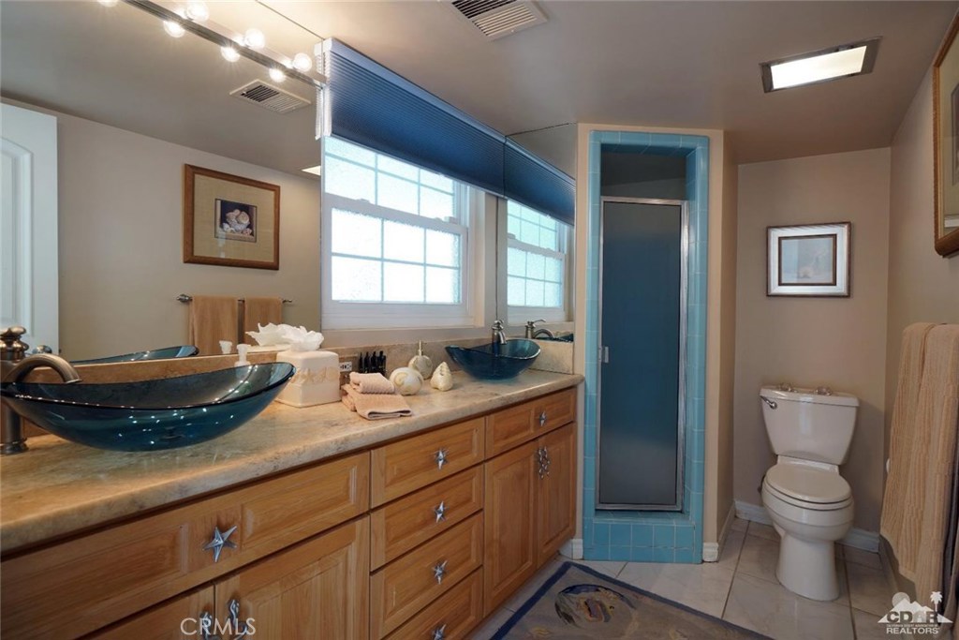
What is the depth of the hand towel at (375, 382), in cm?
135.0
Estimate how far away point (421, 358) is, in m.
1.876
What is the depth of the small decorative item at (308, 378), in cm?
140.2
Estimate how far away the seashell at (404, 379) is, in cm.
156.4
